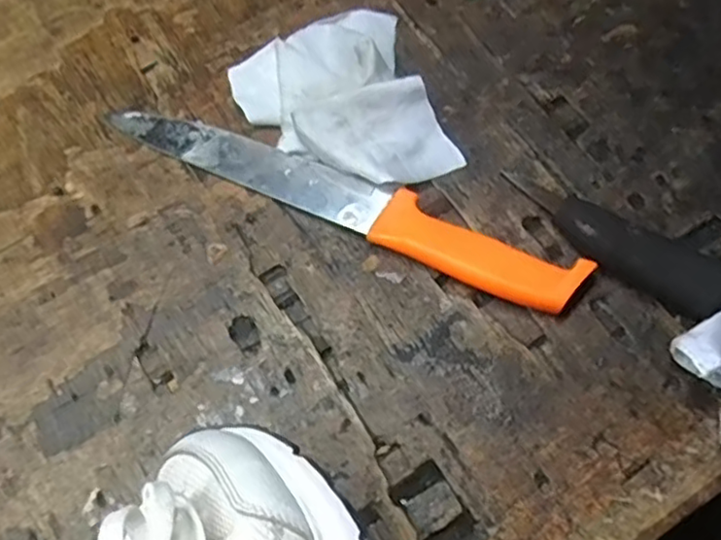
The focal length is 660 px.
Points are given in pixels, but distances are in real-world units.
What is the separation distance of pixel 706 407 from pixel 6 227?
15.59 inches

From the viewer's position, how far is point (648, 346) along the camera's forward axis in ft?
1.153

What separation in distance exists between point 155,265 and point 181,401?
8.0 cm

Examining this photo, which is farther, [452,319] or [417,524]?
[452,319]

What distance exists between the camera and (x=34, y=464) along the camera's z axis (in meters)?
0.333

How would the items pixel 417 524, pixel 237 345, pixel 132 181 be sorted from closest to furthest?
pixel 417 524 < pixel 237 345 < pixel 132 181

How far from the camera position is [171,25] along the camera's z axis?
1.440ft

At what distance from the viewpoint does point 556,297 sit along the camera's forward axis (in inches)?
13.75

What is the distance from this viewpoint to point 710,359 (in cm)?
31.4

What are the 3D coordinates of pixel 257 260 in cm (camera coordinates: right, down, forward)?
(-5.8, -0.5, 37.4)

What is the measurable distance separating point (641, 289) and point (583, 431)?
0.278 feet

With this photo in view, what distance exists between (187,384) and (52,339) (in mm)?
79

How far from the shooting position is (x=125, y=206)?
1.273 ft

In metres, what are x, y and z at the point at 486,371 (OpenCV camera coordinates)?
(0.066, 0.053, 0.347)

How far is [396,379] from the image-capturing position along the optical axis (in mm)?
347

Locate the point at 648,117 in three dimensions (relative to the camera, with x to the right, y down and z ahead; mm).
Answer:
(176, -93, 405)

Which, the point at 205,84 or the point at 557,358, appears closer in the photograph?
the point at 557,358

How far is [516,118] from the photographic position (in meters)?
0.406

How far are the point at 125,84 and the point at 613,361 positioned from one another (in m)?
0.334

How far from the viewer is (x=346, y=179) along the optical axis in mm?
383

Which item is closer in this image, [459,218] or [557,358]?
[557,358]

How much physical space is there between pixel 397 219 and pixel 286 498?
175mm

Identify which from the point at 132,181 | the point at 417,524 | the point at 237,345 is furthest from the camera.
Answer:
the point at 132,181
